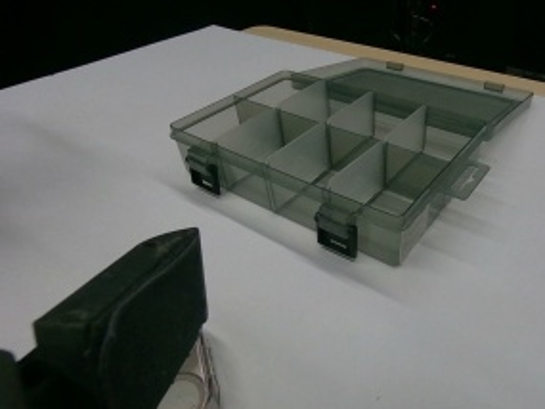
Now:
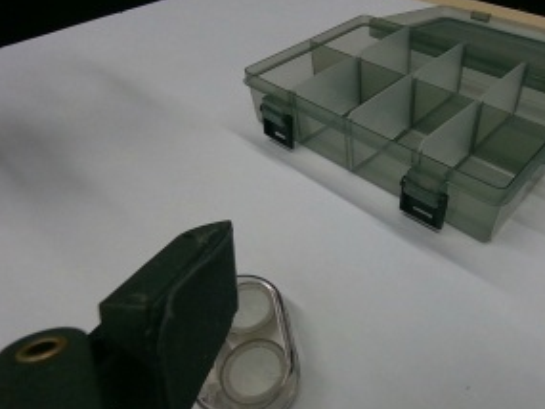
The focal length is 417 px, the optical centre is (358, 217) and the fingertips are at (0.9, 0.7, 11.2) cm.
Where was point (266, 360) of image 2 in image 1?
[186, 391]
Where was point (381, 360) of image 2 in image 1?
[299, 381]
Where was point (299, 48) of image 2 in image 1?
[223, 103]
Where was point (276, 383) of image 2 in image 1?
out of view
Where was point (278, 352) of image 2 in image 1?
[197, 383]
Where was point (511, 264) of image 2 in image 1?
[420, 284]
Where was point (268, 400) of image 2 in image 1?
out of view
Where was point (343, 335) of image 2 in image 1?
[263, 362]
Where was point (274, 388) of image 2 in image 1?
out of view
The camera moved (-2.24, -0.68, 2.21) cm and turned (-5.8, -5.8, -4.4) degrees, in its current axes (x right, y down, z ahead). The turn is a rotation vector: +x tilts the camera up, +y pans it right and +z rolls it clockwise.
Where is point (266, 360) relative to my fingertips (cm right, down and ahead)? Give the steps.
In image 1: (186, 391)
Lens distortion: small
Without the rotation = (186, 391) rotated by (5.8, 5.8, 4.4) degrees = (228, 327)
Shift in x = 228 − 266 = -38 px
Pixels from centre = 228 − 358 = -130 px
Depth = (focal length × move right − pixels from centre × move ahead) / shift = (417 × (-2.24) − (-130) × 2.21) / (-38) = (-934.08 − (-287.3)) / (-38) = -646.78 / (-38) = 17.0 cm
Right of the camera = (x − centre x) × depth / focal length = (266 − 358) × 17.0 / 417 = -3.8 cm
Down from the camera = (y − centre y) × depth / focal length = (360 − 217) × 17.0 / 417 = 5.8 cm
From the fingertips = (right, down, depth) − fingertips = (-3.8, 5.8, 17.0) − (0.9, 0.7, 11.2) = (-4.7, 5.1, 5.8) cm
Is that point where the fingertips would close? no
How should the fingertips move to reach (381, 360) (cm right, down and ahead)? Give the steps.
In image 1: (299, 381)
Lens distortion: small
Without the rotation = (299, 381) rotated by (5.8, 5.8, 4.4) degrees = (333, 329)
Shift in x = 333 − 381 = -48 px
Pixels from centre = 333 − 358 = -25 px
Depth = (focal length × move right − pixels from centre × move ahead) / shift = (417 × (-2.24) − (-25) × 2.21) / (-48) = (-934.08 − (-55.25)) / (-48) = -878.83 / (-48) = 18.3 cm
Right of the camera = (x − centre x) × depth / focal length = (381 − 358) × 18.3 / 417 = 1.0 cm
Down from the camera = (y − centre y) × depth / focal length = (360 − 217) × 18.3 / 417 = 6.3 cm
From the fingertips = (right, down, depth) − fingertips = (1.0, 6.3, 18.3) − (0.9, 0.7, 11.2) = (0.1, 5.6, 7.1) cm
Is that point where the fingertips would close? no
